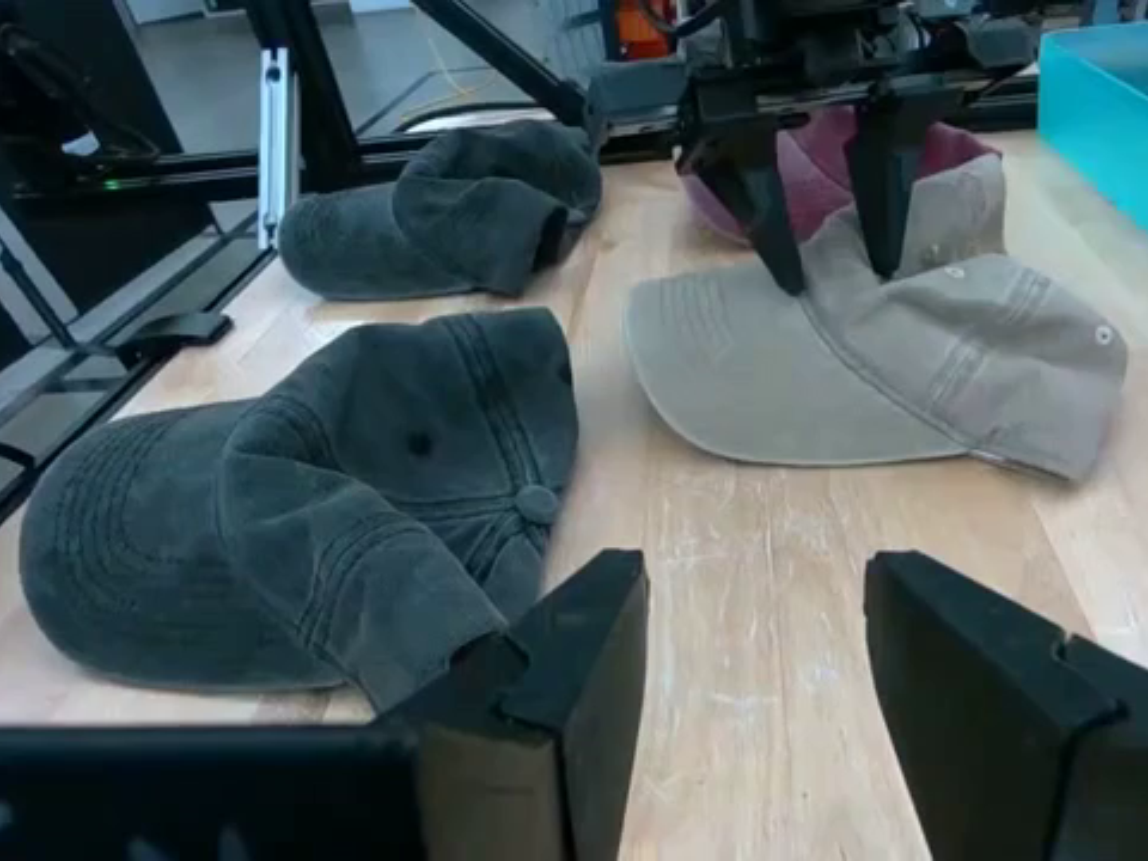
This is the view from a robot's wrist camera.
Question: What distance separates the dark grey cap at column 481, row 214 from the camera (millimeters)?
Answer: 449

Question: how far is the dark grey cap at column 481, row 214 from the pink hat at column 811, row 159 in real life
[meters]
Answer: 0.195

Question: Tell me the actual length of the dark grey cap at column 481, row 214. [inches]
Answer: 7.6

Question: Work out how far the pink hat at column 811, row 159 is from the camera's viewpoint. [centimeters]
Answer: 46.1

